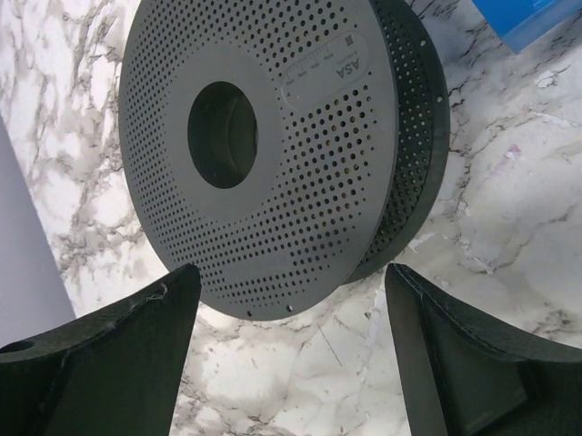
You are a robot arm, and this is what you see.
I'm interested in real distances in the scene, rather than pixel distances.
Straight-line distance, the point at [115, 369] to the point at [128, 415]? Tell me briefly.
Roughly 1.4 cm.
Depth of the point at [459, 24] from the viewer? Tell me briefly.
18.5 cm, roughly.
Say the depth of the point at [208, 389]. Tell me briefly.
About 36.8 cm from the camera.
Say the depth of the point at [128, 415]. Tell me briefly.
Approximately 9.1 cm.
Based on this photo, what's the distance between the point at [459, 24] and the point at [501, 265]? Tell me briefly.
About 11.9 cm.
